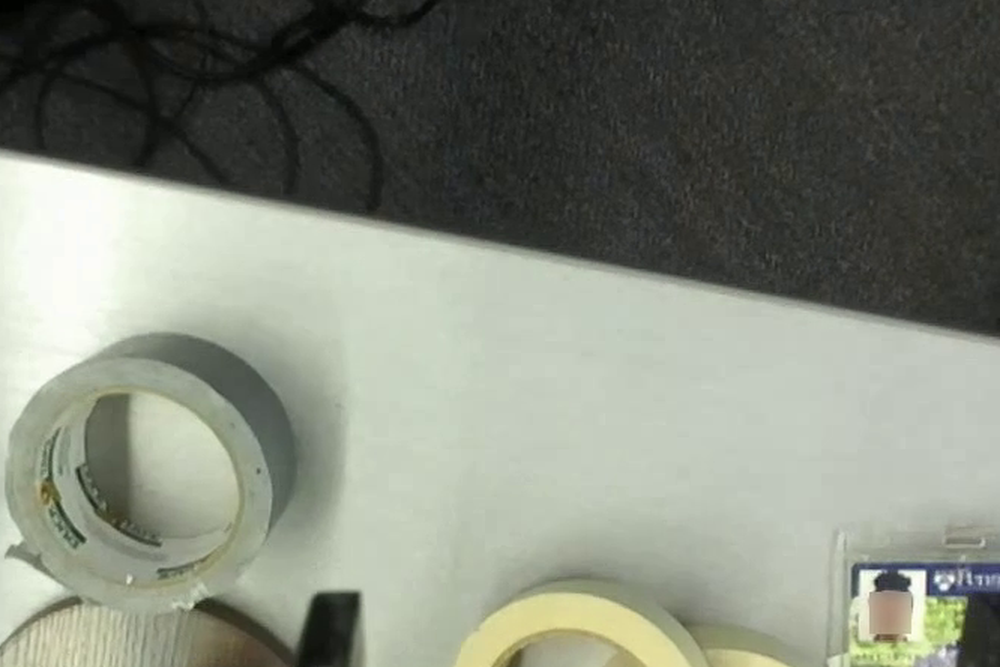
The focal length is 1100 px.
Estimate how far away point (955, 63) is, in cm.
110.2
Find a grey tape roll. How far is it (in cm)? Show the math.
Position in the image: (132, 570)
Opposite edges: (73, 592), (220, 347)
Apparent span = sqrt((220 - 73)^2 + (592 - 347)^2) = 286 px
True span: about 11.3 cm
Depth = focal length * true span / apparent span = 1100 * 11.3 / 286 = 43.5 cm
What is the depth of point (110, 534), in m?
0.464
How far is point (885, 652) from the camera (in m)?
0.464
